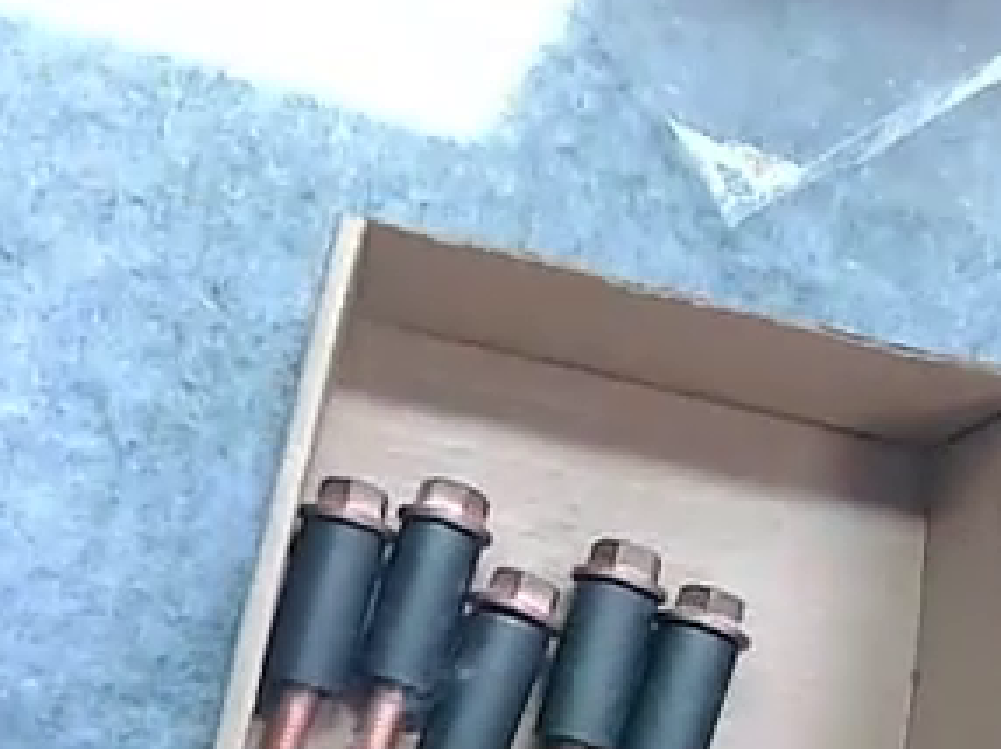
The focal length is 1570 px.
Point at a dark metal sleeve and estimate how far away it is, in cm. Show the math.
Location: (694, 659)
Opposite edges: (637, 697), (717, 721)
Span in the image = √((717 - 637)² + (721 - 697)²) = 84 px
Actual span ≈ 1.7 cm
Depth = focal length · actual span / span in the image = 1570 · 1.7 / 84 = 31.8 cm
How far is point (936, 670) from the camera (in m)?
0.340
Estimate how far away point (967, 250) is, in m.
0.376
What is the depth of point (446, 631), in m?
0.322
